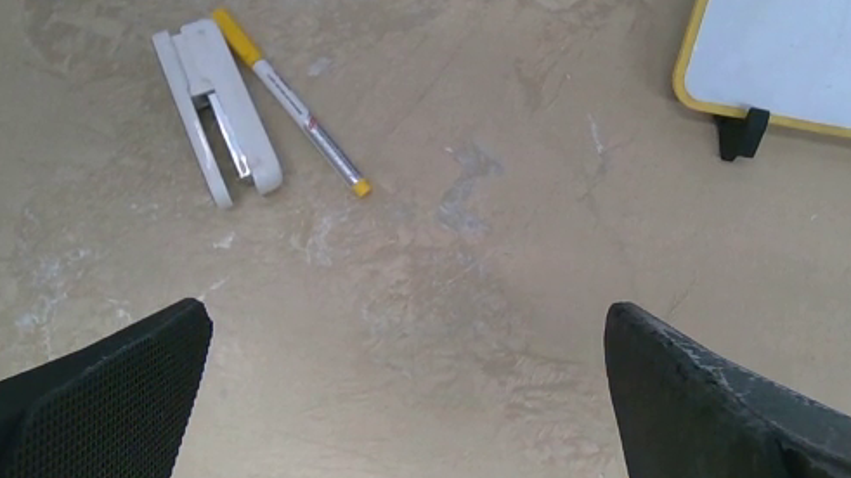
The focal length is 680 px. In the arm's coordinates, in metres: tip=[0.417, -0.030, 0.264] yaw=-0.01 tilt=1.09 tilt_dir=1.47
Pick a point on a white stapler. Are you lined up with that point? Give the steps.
White stapler: pixel (198, 64)
Where the gripper would land if lowered vertically: (353, 357)
Error right in the image ≈ -0.092 m
Error up in the image ≈ 0.156 m
Image right, in the arm's axes = (cos(yaw), sin(yaw)) = (cos(-0.01), sin(-0.01)) = (1.000, -0.010)
Image up, in the arm's axes = (-sin(yaw), cos(yaw)) = (0.010, 1.000)
Move = error right × image right + error up × image up = -0.092 × (1.000, -0.010) + 0.156 × (0.010, 1.000) = (-0.090, 0.157) m
Target = tip + move = (0.417, -0.030) + (-0.090, 0.157) = (0.327, 0.127) m
Distance to move = √((-0.090)² + 0.157²) = 0.181 m
Lined up (within 0.02 m)? 0.181 ≥ 0.02, so no
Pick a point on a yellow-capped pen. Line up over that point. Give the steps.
Yellow-capped pen: pixel (245, 47)
Where the gripper would land if lowered vertically: (353, 357)
Error right in the image ≈ -0.070 m
Error up in the image ≈ 0.176 m
Image right, in the arm's axes = (cos(yaw), sin(yaw)) = (cos(-0.01), sin(-0.01)) = (1.000, -0.010)
Image up, in the arm's axes = (-sin(yaw), cos(yaw)) = (0.010, 1.000)
Move = error right × image right + error up × image up = -0.070 × (1.000, -0.010) + 0.176 × (0.010, 1.000) = (-0.068, 0.177) m
Target = tip + move = (0.417, -0.030) + (-0.068, 0.177) = (0.349, 0.147) m
Distance to move = √((-0.068)² + 0.177²) = 0.190 m
Already lined up (within 0.02 m)? 0.190 ≥ 0.02, so no
